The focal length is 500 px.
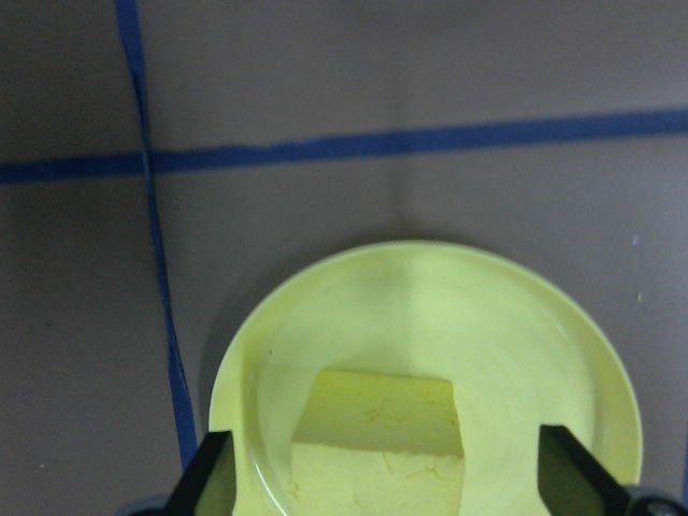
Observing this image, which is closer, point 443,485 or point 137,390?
point 443,485

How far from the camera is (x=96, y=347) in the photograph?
0.833 ft

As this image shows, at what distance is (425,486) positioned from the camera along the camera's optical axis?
0.181 meters

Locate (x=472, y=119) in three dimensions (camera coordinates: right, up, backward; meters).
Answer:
(0.051, 0.057, -0.206)

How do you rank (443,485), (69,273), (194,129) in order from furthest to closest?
1. (69,273)
2. (194,129)
3. (443,485)

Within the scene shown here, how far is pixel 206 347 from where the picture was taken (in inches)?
9.65

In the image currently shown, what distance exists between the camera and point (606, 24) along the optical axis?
7.55 inches

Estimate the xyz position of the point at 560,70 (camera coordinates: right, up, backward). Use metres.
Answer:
(0.084, 0.074, -0.197)

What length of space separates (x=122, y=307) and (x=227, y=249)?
0.211ft

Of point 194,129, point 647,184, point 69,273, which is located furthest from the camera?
point 69,273

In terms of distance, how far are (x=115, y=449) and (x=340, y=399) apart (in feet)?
0.457

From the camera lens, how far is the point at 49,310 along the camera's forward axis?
0.253 m

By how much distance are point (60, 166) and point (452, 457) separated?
8.49 inches

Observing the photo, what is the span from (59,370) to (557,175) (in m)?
0.261

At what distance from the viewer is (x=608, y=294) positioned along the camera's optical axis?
21.3cm

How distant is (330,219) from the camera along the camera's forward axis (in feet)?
0.731

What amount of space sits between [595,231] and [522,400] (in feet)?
0.265

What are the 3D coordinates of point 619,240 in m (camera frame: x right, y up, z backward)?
(0.114, 0.007, -0.208)

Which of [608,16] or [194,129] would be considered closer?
[608,16]

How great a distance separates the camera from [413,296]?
0.724 feet

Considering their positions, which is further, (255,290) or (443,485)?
(255,290)

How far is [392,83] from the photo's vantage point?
207 mm

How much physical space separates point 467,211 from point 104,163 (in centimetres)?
16.7
